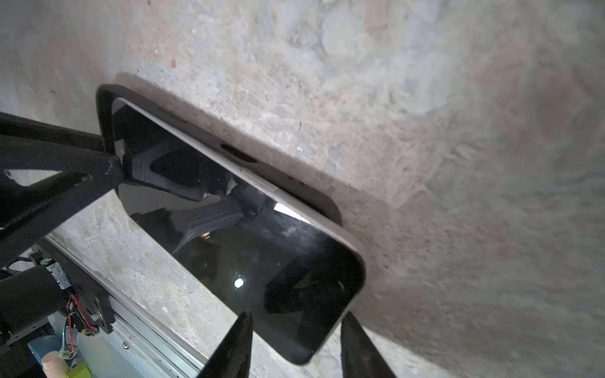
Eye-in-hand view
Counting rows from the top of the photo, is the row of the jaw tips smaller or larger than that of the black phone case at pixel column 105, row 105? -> Larger.
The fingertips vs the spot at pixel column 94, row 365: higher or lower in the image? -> Higher.
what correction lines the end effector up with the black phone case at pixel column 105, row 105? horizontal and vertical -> Left: 98 mm, up: 81 mm.
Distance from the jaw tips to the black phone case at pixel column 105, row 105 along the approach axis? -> 64 mm.
